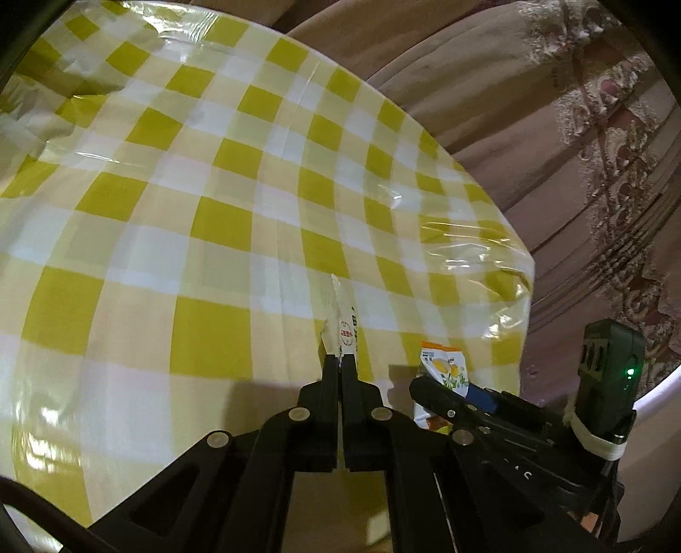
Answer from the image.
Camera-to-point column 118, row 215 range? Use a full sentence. The camera is separated from point column 118, row 215 by 0.15 meters.
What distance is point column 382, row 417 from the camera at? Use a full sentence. From the viewpoint of this photo, point column 382, row 417 is 0.08 meters away.
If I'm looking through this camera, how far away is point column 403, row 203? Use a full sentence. Looking through the camera, point column 403, row 203 is about 0.42 meters away.
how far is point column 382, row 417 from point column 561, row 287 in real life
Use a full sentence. Going straight from point column 561, row 287 to point column 382, row 417 covers 1.79 meters.
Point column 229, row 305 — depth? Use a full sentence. The estimated depth of point column 229, row 305 from the camera is 0.18 meters.
